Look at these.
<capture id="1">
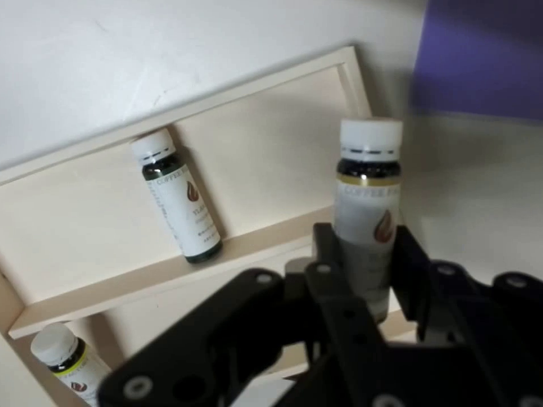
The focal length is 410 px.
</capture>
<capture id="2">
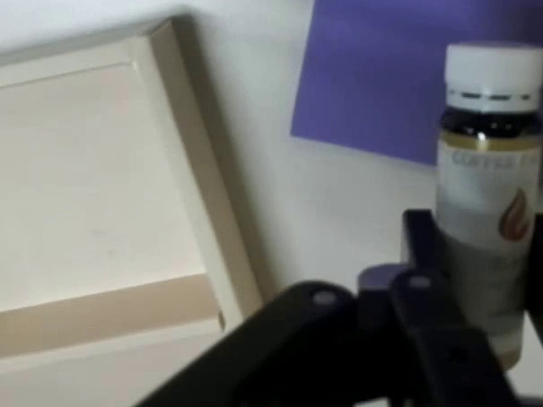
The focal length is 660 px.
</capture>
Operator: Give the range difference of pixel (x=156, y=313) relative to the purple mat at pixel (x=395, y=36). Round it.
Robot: Roughly 3 cm.
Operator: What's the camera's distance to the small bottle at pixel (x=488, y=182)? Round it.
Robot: Close to 14 cm.
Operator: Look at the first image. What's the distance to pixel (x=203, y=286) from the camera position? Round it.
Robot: Roughly 28 cm.
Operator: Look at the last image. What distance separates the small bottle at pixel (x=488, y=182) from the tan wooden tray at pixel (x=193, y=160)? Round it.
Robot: Somewhere around 9 cm.
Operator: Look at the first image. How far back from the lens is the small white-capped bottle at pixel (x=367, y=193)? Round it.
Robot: Looks like 15 cm.
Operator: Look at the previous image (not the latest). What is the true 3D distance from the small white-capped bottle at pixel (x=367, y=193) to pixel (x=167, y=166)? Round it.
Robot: It's about 12 cm.
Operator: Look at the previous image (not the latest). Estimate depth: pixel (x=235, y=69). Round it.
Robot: Looks like 23 cm.
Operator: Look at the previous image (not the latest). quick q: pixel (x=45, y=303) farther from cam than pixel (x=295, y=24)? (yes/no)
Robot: yes
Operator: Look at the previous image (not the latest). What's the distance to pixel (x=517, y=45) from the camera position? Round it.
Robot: Looks like 22 cm.
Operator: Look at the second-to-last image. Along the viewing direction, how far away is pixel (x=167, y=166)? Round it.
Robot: Depth: 23 cm.
